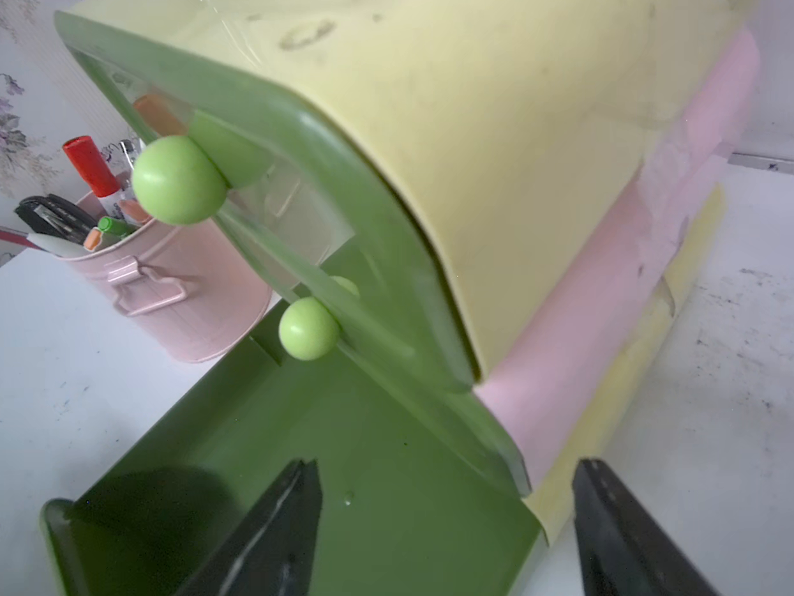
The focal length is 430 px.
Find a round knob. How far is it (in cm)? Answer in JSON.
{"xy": [179, 184], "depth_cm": 11.5}
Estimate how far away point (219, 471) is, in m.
0.26
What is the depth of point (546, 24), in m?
0.08
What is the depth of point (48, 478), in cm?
29.4
